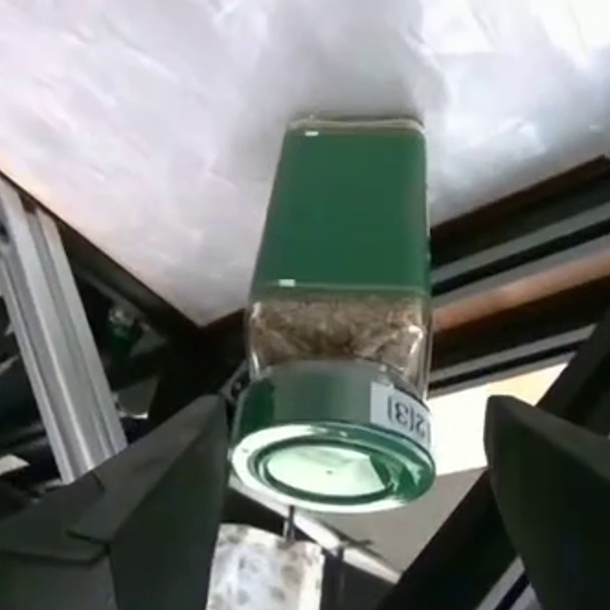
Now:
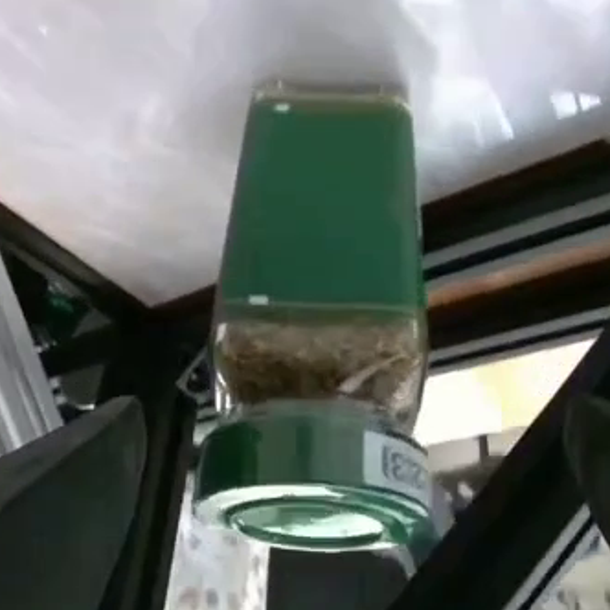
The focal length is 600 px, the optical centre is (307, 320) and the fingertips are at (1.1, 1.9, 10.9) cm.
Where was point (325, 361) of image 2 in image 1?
[342, 333]
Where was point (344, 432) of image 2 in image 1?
[354, 383]
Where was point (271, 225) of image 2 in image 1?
[299, 224]
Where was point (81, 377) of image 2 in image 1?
[137, 392]
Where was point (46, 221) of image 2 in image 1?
[113, 246]
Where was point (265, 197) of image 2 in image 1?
[295, 202]
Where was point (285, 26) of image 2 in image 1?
[319, 71]
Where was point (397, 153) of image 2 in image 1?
[411, 166]
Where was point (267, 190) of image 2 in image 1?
[297, 197]
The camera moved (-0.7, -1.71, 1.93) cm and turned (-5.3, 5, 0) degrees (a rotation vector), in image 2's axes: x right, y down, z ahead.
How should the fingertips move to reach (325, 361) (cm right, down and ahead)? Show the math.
Same point in image 1: (342, 333)
Lens distortion: small
With the camera's turn undone = (342, 333) rotated by (5.3, -5, 0) degrees = (290, 277)
Shift in y = 277 - 361 = -84 px
Pixels from centre = 277 - 320 = -43 px
Depth = (focal length × move down - pixels from centre × move ahead) / shift = (600 × (-1.71) - (-43) × 1.93) / (-84) = (-1026 - (-82.99)) / (-84) = -943.01 / (-84) = 11.2 cm
Right of the camera = (x - centre x) × depth / focal length = (325 - 307) × 11.2 / 600 = 0.3 cm
Down from the camera = (y - centre y) × depth / focal length = (361 - 320) × 11.2 / 600 = 0.8 cm
From the fingertips = (right, down, depth) - fingertips = (0.3, 0.8, 11.2) - (1.1, 1.9, 10.9) = (-0.8, -1.1, 0.3) cm
Between the fingers? maybe
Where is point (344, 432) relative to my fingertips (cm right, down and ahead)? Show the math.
Same point in image 1: (354, 383)
Lens distortion: small
With the camera's turn undone = (354, 383) rotated by (5.3, -5, 0) degrees = (301, 327)
Shift in y = 327 - 432 = -105 px
Pixels from centre = 327 - 320 = 7 px
Depth = (focal length × move down - pixels from centre × move ahead) / shift = (600 × (-1.71) - 7 × 1.93) / (-105) = (-1026 - 13.51) / (-105) = -1039.51 / (-105) = 9.9 cm
Right of the camera = (x - centre x) × depth / focal length = (344 - 307) × 9.9 / 600 = 0.6 cm
Down from the camera = (y - centre y) × depth / focal length = (432 - 320) × 9.9 / 600 = 1.8 cm
From the fingertips = (right, down, depth) - fingertips = (0.6, 1.8, 9.9) - (1.1, 1.9, 10.9) = (-0.5, -0.1, -1.0) cm
Between the fingers? yes
